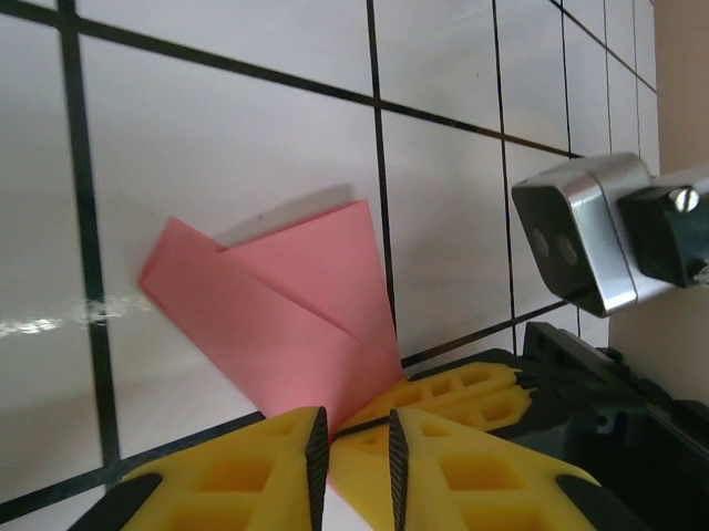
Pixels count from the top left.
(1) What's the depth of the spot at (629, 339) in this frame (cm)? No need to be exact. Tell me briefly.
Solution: 14 cm, roughly.
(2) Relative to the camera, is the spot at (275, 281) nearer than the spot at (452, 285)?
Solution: yes
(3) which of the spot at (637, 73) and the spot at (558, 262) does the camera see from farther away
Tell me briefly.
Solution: The spot at (637, 73) is the more distant one.
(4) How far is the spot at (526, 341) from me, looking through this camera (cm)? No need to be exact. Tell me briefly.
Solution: It's roughly 18 cm from the lens.
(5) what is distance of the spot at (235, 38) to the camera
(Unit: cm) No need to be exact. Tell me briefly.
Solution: 12 cm, roughly.
